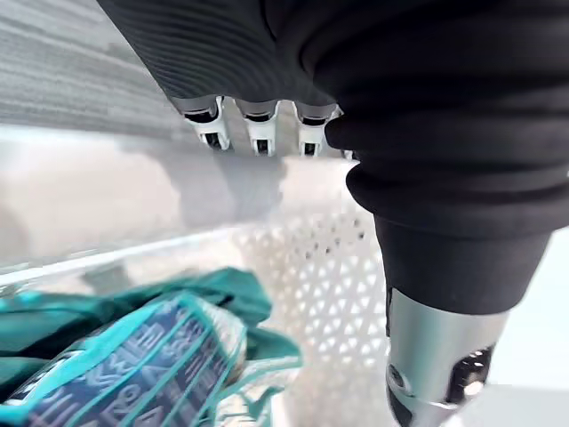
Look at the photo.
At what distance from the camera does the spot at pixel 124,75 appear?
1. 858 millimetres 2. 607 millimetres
2
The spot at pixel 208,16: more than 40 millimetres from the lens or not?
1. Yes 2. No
1
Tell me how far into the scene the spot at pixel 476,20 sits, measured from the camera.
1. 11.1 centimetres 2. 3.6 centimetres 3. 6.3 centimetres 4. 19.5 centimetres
2
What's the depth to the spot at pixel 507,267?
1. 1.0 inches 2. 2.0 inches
2
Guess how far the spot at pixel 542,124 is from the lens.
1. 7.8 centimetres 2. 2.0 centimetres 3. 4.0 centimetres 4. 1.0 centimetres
3
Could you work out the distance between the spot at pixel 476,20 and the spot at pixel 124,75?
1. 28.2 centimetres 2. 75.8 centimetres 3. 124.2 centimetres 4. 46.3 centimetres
2
